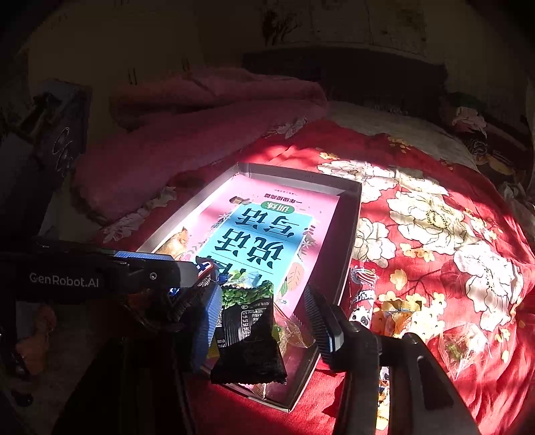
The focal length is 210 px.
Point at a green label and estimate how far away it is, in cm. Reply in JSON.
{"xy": [279, 207], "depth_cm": 29.1}
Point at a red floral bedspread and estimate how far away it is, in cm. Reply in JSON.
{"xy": [439, 203], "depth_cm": 25.3}
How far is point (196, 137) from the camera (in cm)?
41.0
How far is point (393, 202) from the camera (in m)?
0.27
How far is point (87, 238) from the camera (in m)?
0.30
